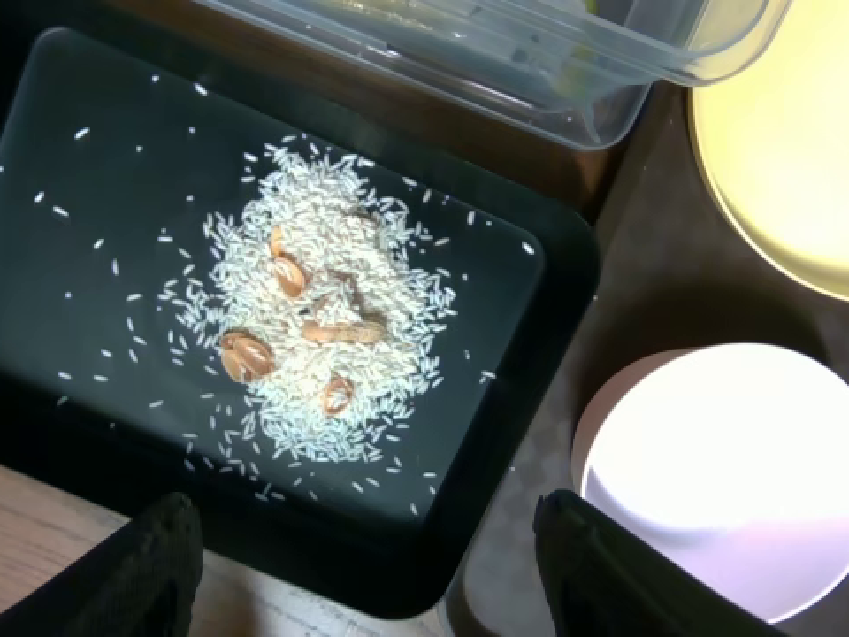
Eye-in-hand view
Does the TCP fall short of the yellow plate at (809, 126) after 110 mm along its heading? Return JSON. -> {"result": true}
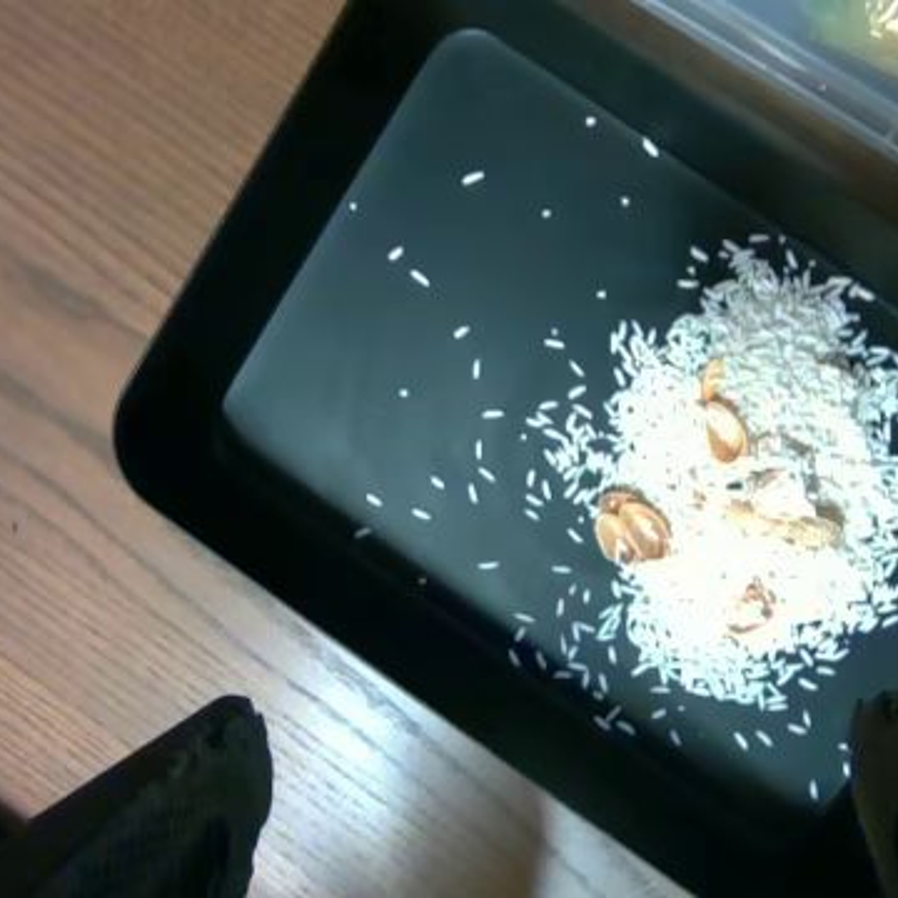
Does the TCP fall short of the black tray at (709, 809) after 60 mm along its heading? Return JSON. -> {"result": true}
